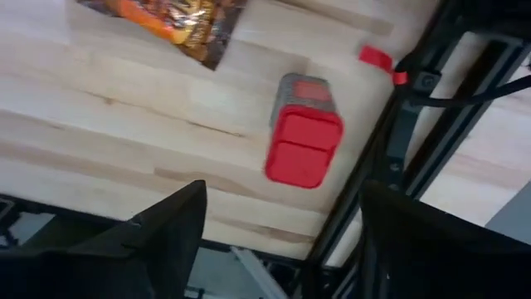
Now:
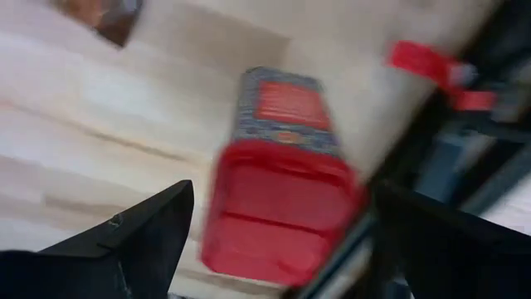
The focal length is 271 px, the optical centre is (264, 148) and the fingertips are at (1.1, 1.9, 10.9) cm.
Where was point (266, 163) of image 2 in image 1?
[301, 114]
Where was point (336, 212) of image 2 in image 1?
[335, 139]
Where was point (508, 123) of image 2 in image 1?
[445, 97]
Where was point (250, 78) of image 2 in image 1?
[287, 80]
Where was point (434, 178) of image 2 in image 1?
[401, 132]
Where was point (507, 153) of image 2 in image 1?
[453, 117]
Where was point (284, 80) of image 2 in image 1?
[307, 80]
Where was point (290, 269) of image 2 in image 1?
[310, 174]
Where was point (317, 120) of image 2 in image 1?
[324, 98]
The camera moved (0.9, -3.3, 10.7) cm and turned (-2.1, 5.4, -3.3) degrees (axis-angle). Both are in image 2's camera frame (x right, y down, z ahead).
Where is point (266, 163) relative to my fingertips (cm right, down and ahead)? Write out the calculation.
Same point in image 1: (301, 114)
Lens distortion: small
Corrected for the turn = (301, 114) rotated by (2.1, -5.4, 3.3) degrees = (278, 106)
Shift in y = 106 − 163 = -57 px
Pixels from centre = 106 − 148 = -42 px
Depth = (focal length × move down − pixels from centre × move ahead) ÷ shift = (271 × (-3.3) − (-42) × 10.7) ÷ (-57) = (-894.3 − (-449.4)) ÷ (-57) = -444.9 ÷ (-57) = 7.8 cm
Right of the camera = (x − centre x) × depth ÷ focal length = (266 − 264) × 7.8 ÷ 271 = 0.1 cm
Down from the camera = (y − centre y) × depth ÷ focal length = (163 − 148) × 7.8 ÷ 271 = 0.4 cm
From the fingertips = (right, down, depth) − fingertips = (0.1, 0.4, 7.8) − (1.1, 1.9, 10.9) = (-1.0, -1.5, -3.1) cm
If I closed now, would that point be between the fingertips? no
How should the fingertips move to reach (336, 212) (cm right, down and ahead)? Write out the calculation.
Same point in image 1: (335, 139)
Lens distortion: small
Corrected for the turn = (335, 139) rotated by (2.1, -5.4, 3.3) degrees = (309, 133)
Shift in y = 133 − 212 = -79 px
Pixels from centre = 133 − 148 = -15 px
Depth = (focal length × move down − pixels from centre × move ahead) ÷ shift = (271 × (-3.3) − (-15) × 10.7) ÷ (-79) = (-894.3 − (-160.5)) ÷ (-79) = -733.8 ÷ (-79) = 9.3 cm
Right of the camera = (x − centre x) × depth ÷ focal length = (336 − 264) × 9.3 ÷ 271 = 2.5 cm
Down from the camera = (y − centre y) × depth ÷ focal length = (212 − 148) × 9.3 ÷ 271 = 2.2 cm
From the fingertips = (right, down, depth) − fingertips = (2.5, 2.2, 9.3) − (1.1, 1.9, 10.9) = (1.4, 0.3, -1.6) cm
If I closed now, would that point be between the fingertips? yes
